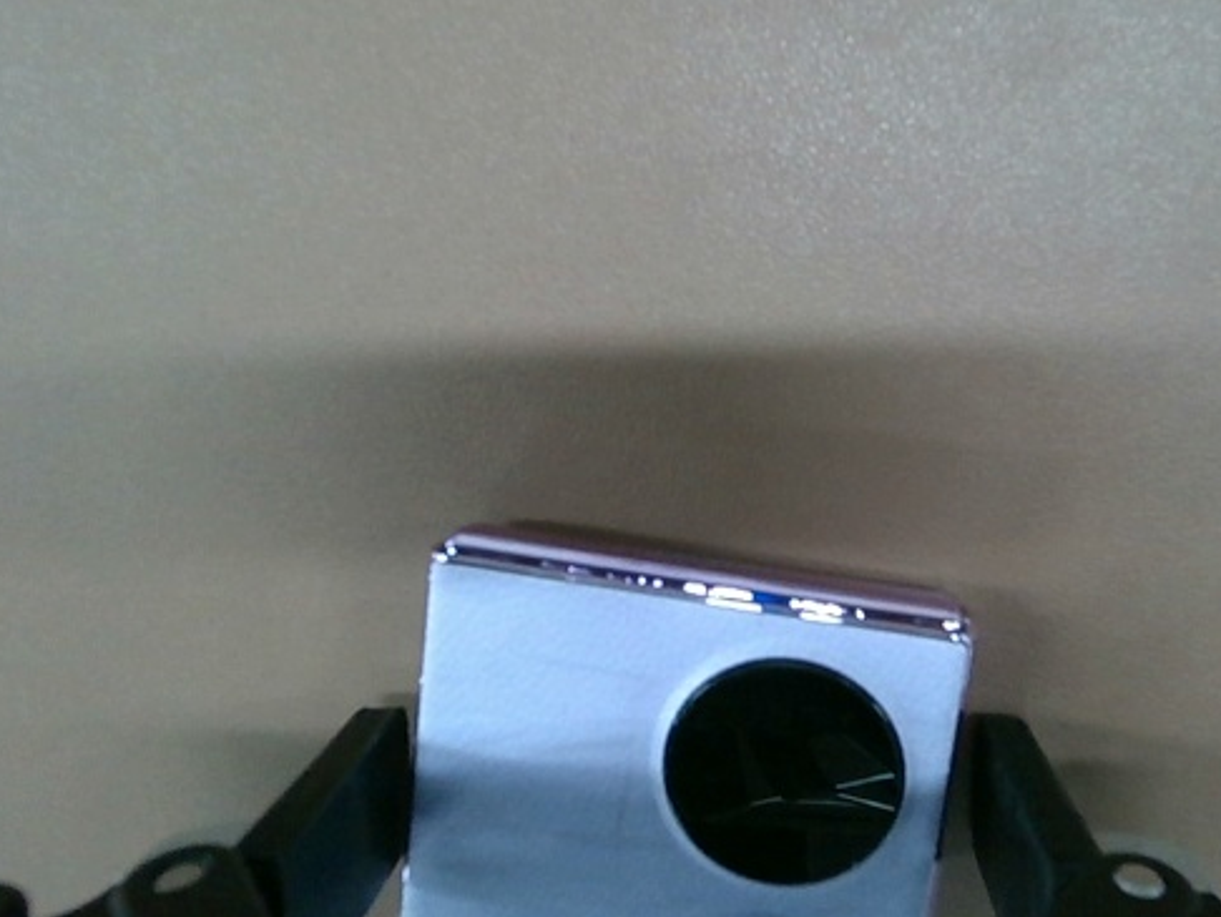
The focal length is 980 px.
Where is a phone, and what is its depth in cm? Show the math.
Position in the image: (687, 747)
Edges: (419, 737), (945, 780)
Apparent size = √((945 − 419)² + (780 − 737)²) = 528 px
True size ≈ 6.9 cm
Depth = focal length × true size / apparent size = 980 × 6.9 / 528 = 12.8 cm
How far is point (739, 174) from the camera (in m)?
0.133
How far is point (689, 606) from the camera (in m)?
0.123
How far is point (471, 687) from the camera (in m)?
0.127
